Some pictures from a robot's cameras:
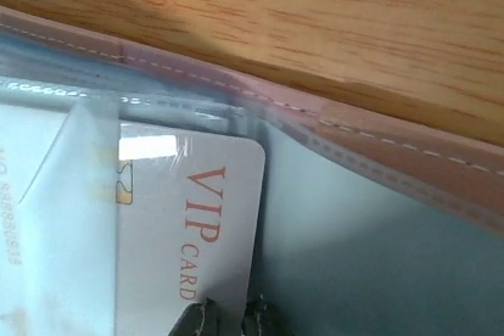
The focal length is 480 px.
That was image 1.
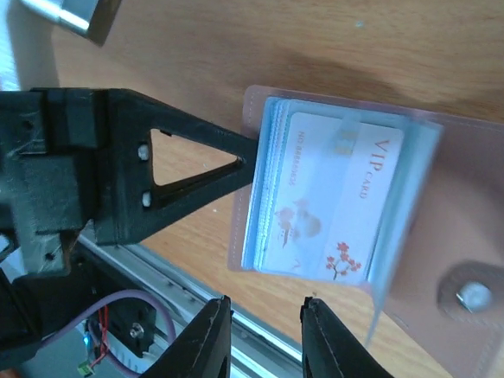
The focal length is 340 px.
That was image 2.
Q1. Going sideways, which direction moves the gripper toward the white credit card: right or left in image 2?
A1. right

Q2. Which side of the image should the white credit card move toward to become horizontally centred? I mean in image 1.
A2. right

